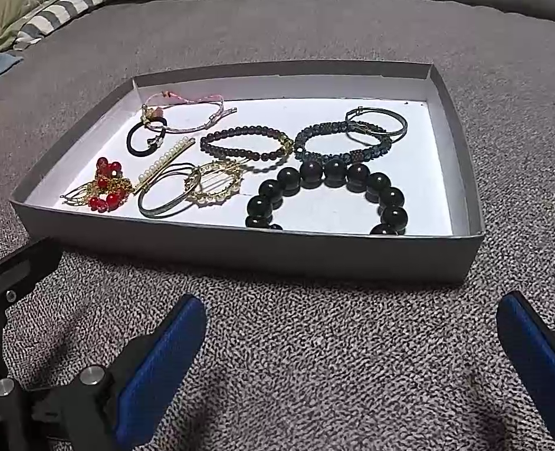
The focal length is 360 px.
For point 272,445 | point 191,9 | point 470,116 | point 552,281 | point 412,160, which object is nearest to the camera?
point 272,445

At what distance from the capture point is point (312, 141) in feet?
0.832

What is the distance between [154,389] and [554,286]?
0.577 ft

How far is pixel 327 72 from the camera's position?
0.281 meters

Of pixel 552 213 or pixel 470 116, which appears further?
pixel 470 116

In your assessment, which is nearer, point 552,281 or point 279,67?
point 552,281

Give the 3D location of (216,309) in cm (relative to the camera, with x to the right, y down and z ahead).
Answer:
(-3.0, 3.9, 16.8)

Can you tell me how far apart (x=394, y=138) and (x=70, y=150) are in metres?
0.261

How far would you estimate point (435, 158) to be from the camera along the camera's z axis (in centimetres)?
22.2

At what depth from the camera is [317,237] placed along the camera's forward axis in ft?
0.488

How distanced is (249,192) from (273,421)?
0.456 feet

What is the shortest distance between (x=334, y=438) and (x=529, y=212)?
16.7 cm

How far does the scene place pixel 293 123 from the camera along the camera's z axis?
0.277 meters

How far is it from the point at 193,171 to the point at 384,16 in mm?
434

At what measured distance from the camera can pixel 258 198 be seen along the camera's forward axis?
0.202 metres

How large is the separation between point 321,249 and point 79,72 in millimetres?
529

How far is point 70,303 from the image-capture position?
183 mm

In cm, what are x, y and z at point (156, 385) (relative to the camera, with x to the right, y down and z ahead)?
(-3.1, 3.9, 7.9)

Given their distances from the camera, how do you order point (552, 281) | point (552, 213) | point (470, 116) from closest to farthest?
point (552, 281)
point (552, 213)
point (470, 116)

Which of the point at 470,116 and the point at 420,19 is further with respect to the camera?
the point at 420,19

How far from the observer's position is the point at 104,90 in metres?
0.397

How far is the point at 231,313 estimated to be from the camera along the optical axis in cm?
16.6

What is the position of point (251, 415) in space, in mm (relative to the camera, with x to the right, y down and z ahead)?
(-13, 74, 129)
